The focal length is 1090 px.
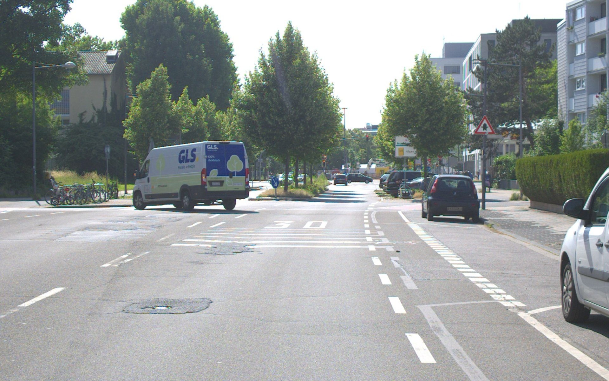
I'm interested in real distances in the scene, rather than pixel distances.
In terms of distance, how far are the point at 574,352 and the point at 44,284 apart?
7.70m

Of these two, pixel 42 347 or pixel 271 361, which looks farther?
pixel 42 347

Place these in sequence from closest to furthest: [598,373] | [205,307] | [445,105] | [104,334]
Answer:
[598,373], [104,334], [205,307], [445,105]

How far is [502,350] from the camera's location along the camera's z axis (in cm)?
940

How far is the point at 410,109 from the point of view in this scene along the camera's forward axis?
6053 centimetres

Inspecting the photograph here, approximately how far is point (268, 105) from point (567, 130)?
2445 centimetres

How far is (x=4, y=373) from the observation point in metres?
8.12

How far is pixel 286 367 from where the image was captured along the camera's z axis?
27.8ft

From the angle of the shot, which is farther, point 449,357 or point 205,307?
point 205,307

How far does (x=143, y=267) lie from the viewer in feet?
55.0

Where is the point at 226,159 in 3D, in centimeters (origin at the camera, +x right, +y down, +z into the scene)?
(-276, -98, 3984)

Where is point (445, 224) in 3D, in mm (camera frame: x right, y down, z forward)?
(3997, 1063, 30330)

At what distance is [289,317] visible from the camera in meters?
11.3

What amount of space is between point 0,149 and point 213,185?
26.9 metres

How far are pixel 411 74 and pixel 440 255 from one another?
138 feet

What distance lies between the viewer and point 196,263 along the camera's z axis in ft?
57.7

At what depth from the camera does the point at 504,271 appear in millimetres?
16877

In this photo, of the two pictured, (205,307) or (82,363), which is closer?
(82,363)

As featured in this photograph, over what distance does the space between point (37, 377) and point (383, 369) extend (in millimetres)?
2613

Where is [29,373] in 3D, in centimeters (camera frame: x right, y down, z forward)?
(-205, 139, 816)

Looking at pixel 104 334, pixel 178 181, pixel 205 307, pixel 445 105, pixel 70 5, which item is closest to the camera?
pixel 104 334

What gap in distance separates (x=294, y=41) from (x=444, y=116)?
31.2 feet

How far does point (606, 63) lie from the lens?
79.8 m
